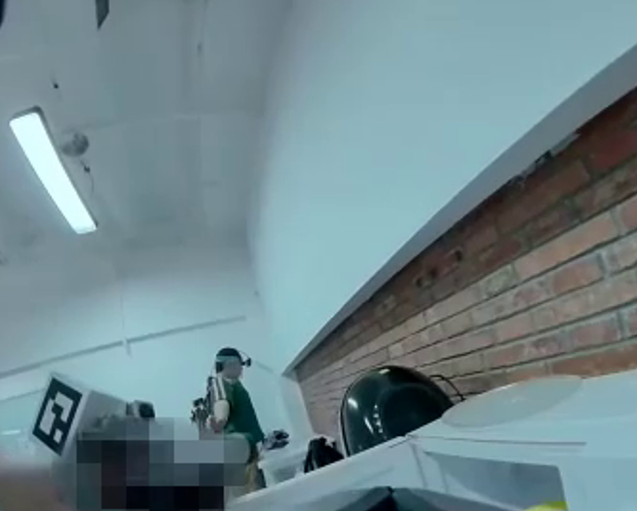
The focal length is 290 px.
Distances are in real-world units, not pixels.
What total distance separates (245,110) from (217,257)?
62.59 inches

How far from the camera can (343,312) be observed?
1.16m

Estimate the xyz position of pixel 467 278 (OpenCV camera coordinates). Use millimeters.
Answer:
(372, 45, 667)

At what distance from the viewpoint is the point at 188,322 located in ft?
9.11

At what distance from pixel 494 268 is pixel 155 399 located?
9.358 feet

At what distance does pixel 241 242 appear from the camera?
10.840 feet

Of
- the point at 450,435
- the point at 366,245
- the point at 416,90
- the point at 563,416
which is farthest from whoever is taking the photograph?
the point at 366,245

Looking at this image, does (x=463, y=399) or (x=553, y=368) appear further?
(x=463, y=399)

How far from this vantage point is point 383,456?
15.91 inches

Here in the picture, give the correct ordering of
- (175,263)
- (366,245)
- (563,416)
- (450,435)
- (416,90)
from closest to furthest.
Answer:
(563,416) → (450,435) → (416,90) → (366,245) → (175,263)

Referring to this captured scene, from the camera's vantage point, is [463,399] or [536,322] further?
[463,399]

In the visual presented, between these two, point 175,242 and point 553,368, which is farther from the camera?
point 175,242

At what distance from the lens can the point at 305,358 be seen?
223.6 cm

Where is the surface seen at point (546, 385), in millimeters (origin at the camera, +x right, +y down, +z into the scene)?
(388, 208, 358)

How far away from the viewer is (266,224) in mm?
2188

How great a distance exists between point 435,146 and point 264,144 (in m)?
1.67

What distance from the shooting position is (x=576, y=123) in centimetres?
35.6

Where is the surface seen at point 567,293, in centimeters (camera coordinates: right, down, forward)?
(46.5, 4.6, 41.8)

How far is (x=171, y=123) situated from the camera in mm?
2006

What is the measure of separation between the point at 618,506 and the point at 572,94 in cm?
50.8

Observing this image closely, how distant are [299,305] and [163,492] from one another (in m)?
1.47

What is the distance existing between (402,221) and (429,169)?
0.15m

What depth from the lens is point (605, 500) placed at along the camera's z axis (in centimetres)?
10.2
